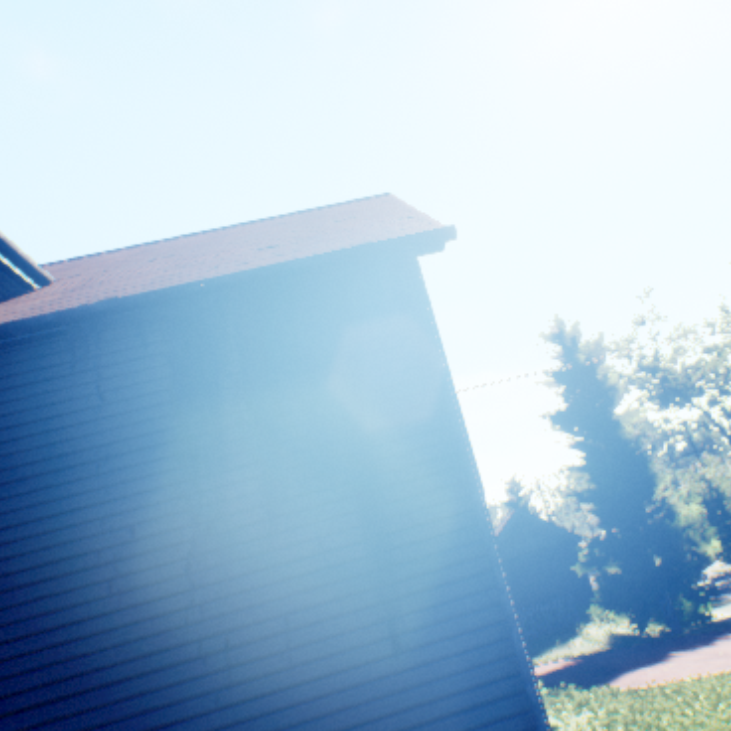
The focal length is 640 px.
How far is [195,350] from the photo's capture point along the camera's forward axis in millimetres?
8519

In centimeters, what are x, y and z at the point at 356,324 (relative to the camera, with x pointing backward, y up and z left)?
(-844, 57, 8)

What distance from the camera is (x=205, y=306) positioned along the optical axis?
8.72m

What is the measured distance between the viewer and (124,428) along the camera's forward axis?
325 inches

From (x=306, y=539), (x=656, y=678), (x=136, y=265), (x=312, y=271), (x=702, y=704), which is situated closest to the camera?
(x=306, y=539)

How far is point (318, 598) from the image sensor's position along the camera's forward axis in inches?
292

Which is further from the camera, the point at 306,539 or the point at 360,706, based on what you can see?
the point at 306,539

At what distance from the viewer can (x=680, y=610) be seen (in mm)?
30324

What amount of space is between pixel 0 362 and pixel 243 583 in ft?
13.8

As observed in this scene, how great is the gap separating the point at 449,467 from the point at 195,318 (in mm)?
3827

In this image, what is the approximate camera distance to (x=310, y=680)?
718cm

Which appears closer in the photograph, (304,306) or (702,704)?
(304,306)

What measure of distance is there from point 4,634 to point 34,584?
50 cm

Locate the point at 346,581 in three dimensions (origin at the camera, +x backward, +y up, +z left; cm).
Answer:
(-745, -231, 15)

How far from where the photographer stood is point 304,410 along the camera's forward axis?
26.7ft

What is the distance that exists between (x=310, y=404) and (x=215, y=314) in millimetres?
1810

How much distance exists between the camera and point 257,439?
317 inches

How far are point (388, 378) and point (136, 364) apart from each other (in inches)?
126

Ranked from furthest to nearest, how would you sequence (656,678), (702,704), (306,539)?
(656,678) > (702,704) > (306,539)

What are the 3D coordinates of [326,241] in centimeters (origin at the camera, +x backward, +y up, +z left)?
(-959, 191, 55)

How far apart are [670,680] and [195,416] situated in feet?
48.4

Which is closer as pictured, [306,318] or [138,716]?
[138,716]

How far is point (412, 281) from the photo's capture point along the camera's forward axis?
8.58 metres
